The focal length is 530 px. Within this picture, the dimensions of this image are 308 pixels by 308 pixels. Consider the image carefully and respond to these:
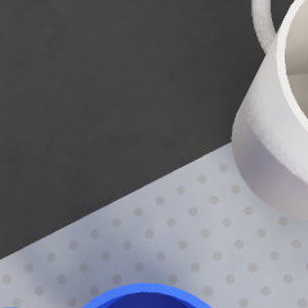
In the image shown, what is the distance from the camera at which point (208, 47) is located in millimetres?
332

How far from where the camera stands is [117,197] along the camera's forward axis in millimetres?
308

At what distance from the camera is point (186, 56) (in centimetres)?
33.0

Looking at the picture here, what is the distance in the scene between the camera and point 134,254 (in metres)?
0.300

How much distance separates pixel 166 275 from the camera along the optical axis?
298 mm

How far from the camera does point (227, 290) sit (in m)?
0.297

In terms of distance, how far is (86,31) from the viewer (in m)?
0.334

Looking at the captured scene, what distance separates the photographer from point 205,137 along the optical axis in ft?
1.043
